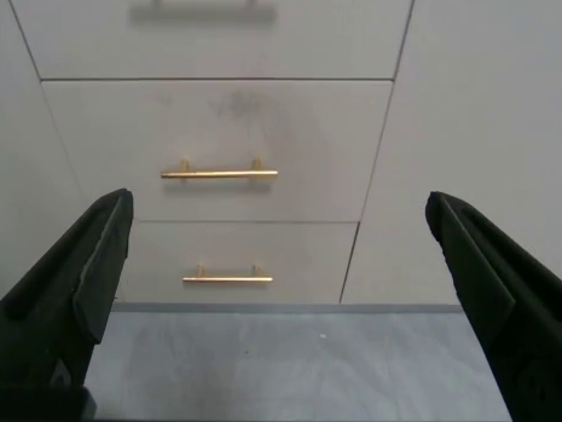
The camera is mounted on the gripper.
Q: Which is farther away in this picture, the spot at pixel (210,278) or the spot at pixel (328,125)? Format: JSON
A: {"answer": "spot at pixel (210,278)"}
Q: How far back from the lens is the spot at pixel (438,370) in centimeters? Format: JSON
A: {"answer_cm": 72.3}
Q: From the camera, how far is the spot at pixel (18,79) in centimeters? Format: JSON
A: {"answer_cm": 43.0}
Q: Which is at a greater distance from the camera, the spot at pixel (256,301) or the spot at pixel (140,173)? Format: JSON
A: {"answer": "spot at pixel (256,301)"}
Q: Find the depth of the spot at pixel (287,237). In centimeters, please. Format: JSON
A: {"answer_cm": 63.0}
